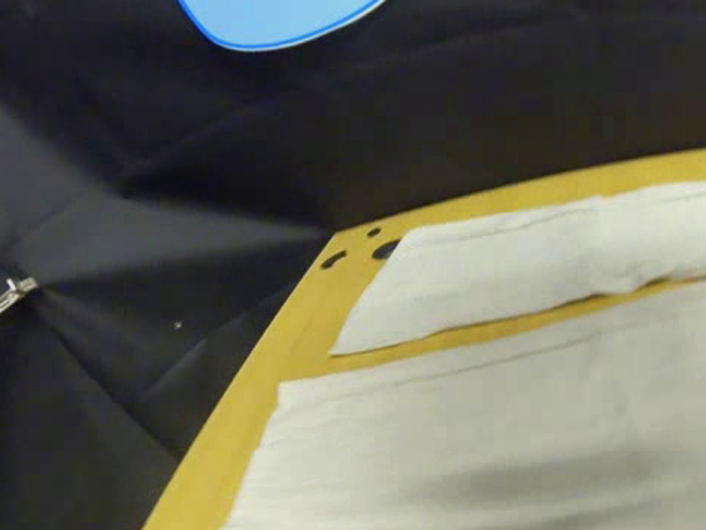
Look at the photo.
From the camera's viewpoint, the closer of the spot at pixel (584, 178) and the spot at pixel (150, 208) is the spot at pixel (584, 178).
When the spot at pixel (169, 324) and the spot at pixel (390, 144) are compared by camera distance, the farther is the spot at pixel (169, 324).
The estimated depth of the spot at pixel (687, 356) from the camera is 11 inches.
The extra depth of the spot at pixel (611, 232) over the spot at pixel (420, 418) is 5 inches.
